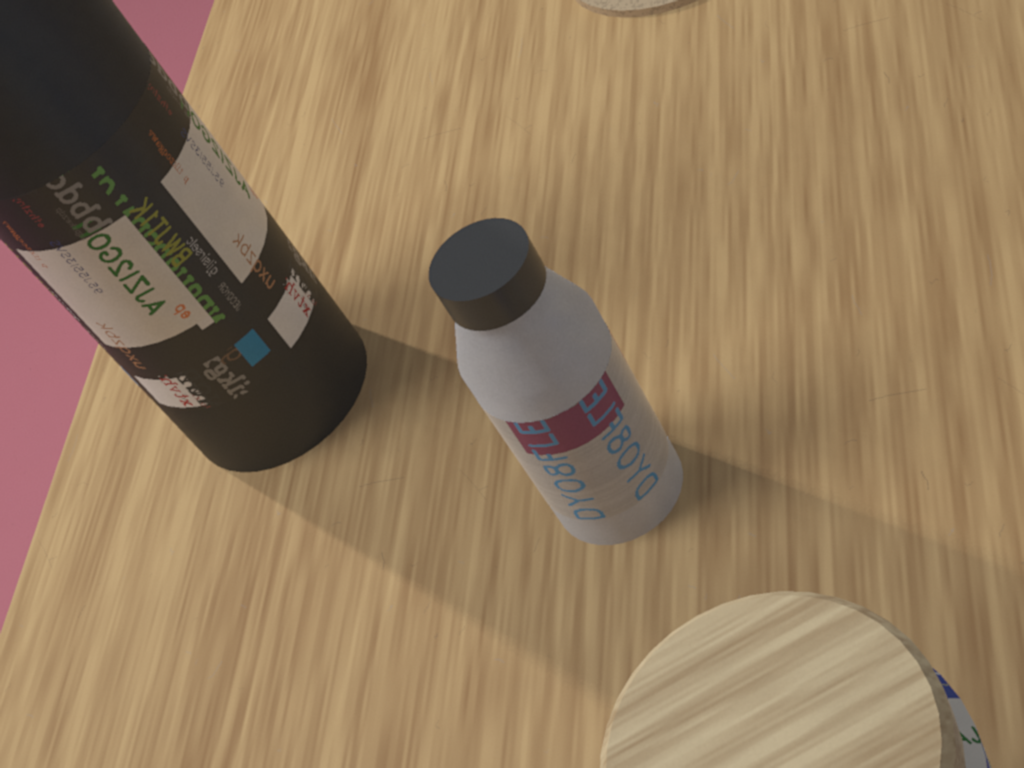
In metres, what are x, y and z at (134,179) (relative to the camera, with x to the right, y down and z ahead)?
(-0.117, -0.063, 0.467)

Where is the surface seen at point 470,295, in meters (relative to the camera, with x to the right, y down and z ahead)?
(-0.011, -0.024, 0.403)

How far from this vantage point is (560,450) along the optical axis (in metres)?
0.44

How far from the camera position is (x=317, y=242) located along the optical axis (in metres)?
0.64

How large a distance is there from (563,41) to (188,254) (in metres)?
0.23

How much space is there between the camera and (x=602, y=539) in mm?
477

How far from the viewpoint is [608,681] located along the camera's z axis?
44.8 cm

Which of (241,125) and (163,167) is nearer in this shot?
(163,167)

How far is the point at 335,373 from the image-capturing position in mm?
554

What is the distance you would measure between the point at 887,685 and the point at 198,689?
298mm

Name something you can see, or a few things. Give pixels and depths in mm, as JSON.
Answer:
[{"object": "bottle", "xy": [555, 384], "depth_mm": 420}]

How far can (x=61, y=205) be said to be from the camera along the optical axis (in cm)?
46.0

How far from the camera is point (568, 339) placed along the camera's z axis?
419 mm

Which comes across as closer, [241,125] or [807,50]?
[807,50]

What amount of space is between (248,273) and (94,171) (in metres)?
0.07

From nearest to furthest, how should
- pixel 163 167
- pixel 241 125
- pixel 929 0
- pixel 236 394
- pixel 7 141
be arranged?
pixel 7 141 → pixel 163 167 → pixel 236 394 → pixel 929 0 → pixel 241 125

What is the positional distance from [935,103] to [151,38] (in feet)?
7.10

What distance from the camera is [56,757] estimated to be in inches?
20.32
